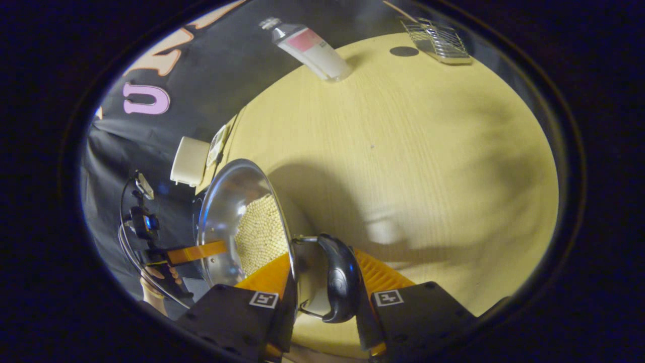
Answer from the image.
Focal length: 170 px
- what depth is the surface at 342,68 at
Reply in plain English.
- From where the picture was taken, the surface at 342,68 is about 198 mm away.
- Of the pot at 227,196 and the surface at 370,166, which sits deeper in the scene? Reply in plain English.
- Comparing the surface at 370,166 and the pot at 227,196, the more distant object is the pot at 227,196.
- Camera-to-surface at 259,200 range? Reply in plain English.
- Along the camera's viewing axis, the surface at 259,200 is 248 mm out.
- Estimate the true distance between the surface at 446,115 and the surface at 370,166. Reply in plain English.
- The surface at 446,115 and the surface at 370,166 are 118 mm apart.
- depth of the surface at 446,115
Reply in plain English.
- In camera coordinates, the surface at 446,115 has a depth of 124 mm.
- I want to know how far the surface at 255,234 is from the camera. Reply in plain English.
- The camera is separated from the surface at 255,234 by 238 mm.
